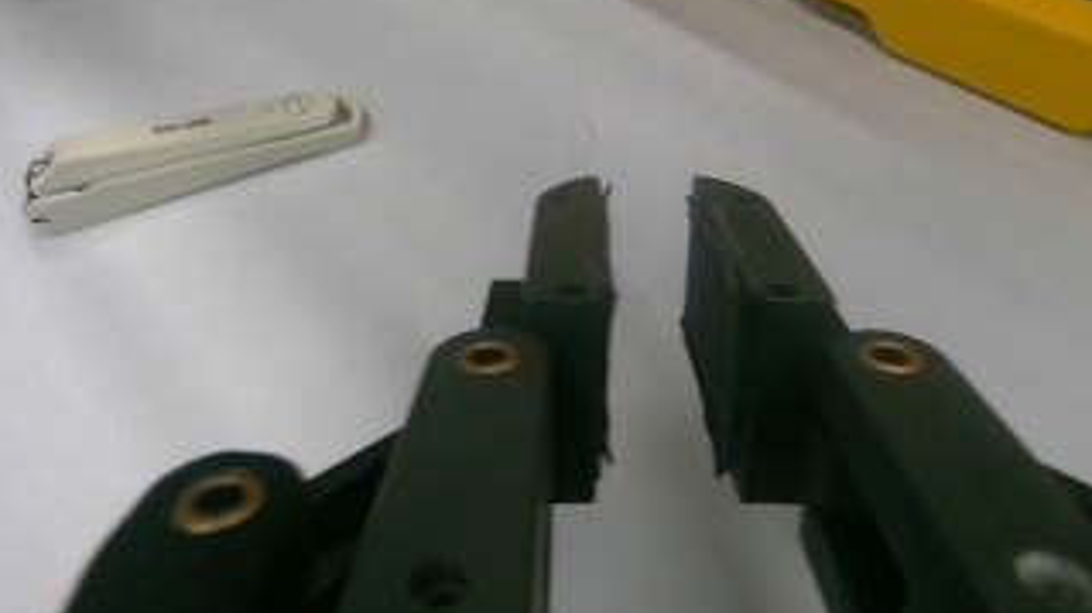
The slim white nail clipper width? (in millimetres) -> About 15mm, judging by the image.
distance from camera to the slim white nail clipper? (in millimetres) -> Roughly 161mm from the viewpoint.
